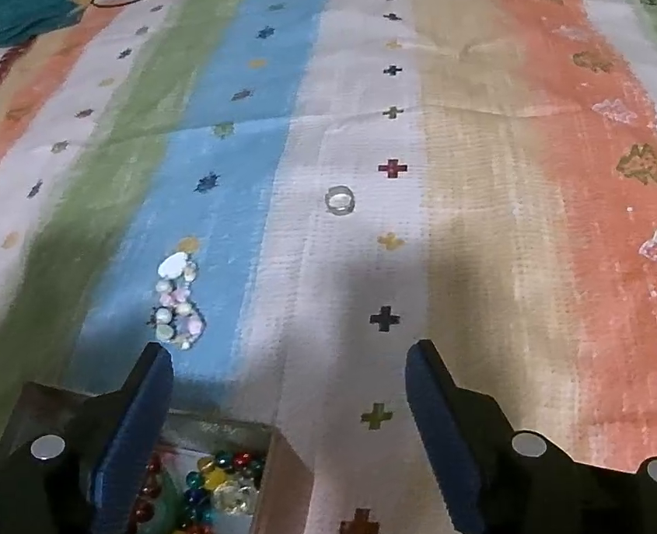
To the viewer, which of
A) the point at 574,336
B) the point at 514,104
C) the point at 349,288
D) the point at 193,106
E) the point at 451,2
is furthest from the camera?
the point at 451,2

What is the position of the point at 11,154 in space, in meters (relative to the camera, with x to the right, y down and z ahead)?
(-0.354, -0.123, 0.440)

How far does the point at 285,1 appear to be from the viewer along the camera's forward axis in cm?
51.6

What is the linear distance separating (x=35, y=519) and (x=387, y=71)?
40.9cm

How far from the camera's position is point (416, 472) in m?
0.21

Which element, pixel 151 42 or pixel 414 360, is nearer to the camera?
pixel 414 360

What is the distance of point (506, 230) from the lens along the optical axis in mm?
285

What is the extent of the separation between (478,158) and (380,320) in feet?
0.46

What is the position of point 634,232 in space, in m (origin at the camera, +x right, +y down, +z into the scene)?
(0.201, -0.020, 0.267)

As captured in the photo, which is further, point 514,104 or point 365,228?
point 514,104

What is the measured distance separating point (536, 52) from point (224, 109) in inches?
11.63

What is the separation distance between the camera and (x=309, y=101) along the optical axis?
390 millimetres

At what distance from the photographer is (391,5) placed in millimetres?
472

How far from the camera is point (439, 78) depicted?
37.7cm

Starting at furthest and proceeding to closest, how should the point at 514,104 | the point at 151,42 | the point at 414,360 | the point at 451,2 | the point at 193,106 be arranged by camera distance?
the point at 151,42, the point at 451,2, the point at 193,106, the point at 514,104, the point at 414,360

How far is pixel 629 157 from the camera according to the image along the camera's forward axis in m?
0.30

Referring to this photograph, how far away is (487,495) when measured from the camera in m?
0.07

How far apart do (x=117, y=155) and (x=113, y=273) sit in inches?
5.52

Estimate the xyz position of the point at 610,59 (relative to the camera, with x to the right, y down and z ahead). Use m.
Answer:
(0.272, -0.190, 0.366)

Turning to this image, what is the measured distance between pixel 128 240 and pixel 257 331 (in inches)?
5.29

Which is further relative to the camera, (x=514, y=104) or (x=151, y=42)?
(x=151, y=42)

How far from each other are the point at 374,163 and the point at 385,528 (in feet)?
0.78

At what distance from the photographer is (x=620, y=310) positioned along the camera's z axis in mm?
242
